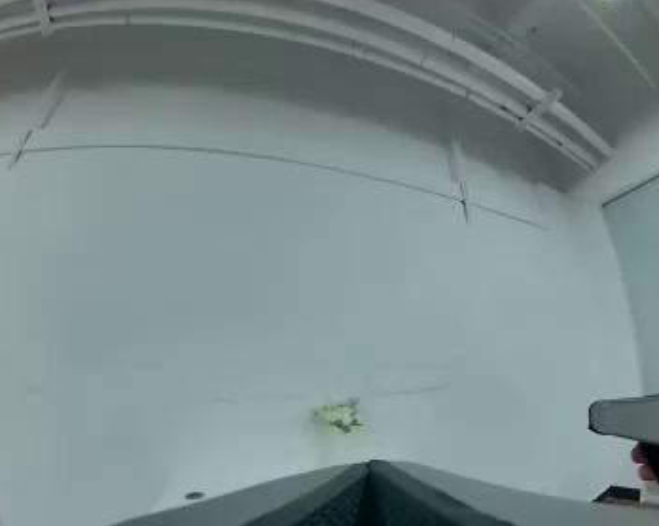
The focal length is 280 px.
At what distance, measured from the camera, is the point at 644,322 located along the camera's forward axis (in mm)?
1410

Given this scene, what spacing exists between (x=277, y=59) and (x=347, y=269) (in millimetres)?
1714

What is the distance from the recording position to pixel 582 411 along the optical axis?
133.0 centimetres

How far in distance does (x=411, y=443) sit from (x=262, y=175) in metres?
1.476

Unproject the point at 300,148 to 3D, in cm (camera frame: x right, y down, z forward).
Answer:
(-17.2, -64.2, 160.3)

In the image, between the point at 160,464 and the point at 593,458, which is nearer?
the point at 160,464

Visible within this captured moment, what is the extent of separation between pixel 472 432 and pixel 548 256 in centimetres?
151.7

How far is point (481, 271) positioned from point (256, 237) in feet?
4.163

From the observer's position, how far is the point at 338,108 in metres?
1.848

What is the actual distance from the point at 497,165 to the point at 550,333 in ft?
4.661

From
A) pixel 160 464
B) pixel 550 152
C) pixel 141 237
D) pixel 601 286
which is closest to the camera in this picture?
pixel 160 464

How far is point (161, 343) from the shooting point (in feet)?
3.386

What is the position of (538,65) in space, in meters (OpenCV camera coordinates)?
(1.676, -1.794, 1.868)

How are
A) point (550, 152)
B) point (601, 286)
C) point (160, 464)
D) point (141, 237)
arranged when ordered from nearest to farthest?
point (160, 464) → point (141, 237) → point (601, 286) → point (550, 152)

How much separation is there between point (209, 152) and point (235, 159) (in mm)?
147

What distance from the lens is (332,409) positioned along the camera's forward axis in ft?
3.168

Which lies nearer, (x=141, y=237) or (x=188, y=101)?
(x=141, y=237)

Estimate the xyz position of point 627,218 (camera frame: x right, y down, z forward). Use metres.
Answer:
(2.515, -0.514, 1.702)

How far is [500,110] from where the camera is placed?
1.742 meters

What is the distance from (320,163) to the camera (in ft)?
5.210

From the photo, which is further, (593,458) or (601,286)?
(601,286)

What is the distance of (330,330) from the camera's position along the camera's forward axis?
47.31 inches

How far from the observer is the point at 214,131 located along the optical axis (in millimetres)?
1524
